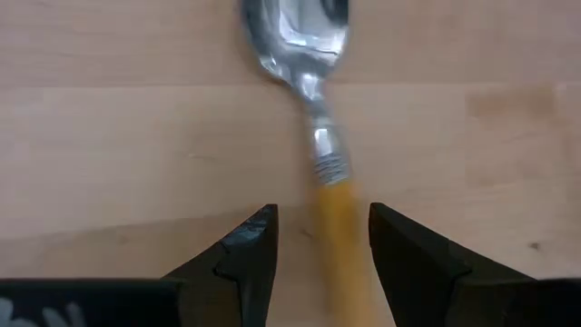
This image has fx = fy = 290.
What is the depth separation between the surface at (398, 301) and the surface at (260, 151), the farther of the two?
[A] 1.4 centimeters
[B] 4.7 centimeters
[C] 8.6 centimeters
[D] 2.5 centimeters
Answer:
D
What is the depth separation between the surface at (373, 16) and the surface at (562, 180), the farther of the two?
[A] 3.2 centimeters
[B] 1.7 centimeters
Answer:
A
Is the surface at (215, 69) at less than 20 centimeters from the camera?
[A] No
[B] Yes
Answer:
B
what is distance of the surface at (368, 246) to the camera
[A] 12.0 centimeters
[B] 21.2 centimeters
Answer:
A
